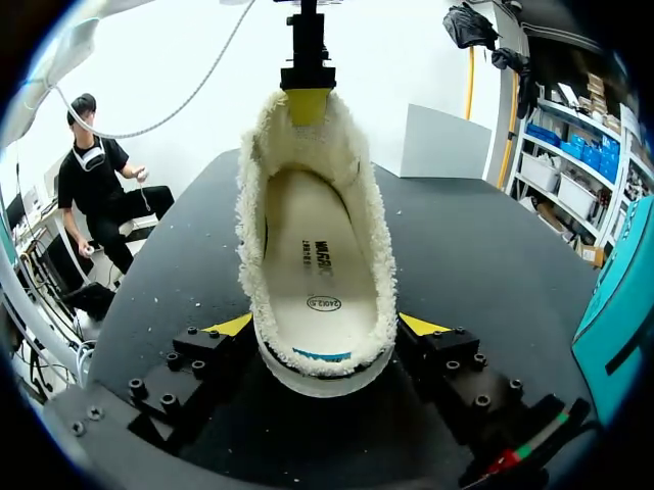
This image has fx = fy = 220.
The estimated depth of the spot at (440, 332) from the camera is 77 mm.
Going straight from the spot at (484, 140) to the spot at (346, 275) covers 516 mm.
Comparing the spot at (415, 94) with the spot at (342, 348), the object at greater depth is the spot at (415, 94).
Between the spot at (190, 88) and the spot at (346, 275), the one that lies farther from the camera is the spot at (190, 88).
